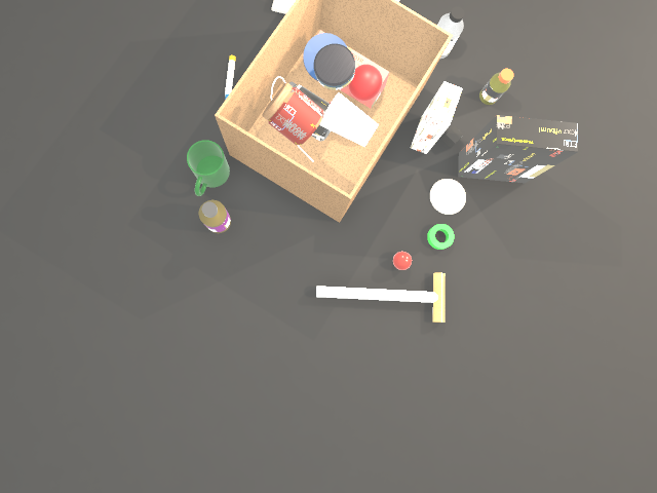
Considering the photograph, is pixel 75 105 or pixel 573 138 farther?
pixel 75 105

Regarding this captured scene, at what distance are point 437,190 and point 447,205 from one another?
1.67 inches

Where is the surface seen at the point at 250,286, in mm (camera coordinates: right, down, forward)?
(-174, 89, 1072)

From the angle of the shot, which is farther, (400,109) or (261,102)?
(400,109)

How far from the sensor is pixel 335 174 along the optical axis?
112.3 centimetres

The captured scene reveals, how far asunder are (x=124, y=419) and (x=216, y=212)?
0.482 m

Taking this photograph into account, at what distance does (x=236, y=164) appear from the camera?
1.112 m

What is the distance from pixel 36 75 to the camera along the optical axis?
1108 millimetres

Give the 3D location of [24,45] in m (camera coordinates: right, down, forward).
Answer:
(-0.710, -0.468, 1.117)

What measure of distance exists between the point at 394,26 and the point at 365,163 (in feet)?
0.986

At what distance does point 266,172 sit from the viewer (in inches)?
41.92

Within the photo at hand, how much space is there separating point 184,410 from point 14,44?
927mm

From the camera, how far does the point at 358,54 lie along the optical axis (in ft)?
3.482

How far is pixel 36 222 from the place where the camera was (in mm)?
1058

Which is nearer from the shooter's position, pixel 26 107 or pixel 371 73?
pixel 371 73

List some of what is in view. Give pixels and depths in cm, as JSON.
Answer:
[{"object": "hammer", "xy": [394, 295], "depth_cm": 106.7}, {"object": "jar", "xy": [294, 114], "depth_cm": 90.5}, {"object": "bottle", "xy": [496, 86], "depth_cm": 110.5}, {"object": "mug", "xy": [207, 162], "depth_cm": 110.3}]

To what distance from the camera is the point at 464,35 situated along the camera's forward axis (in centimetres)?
120.5

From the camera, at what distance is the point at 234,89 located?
0.907 metres
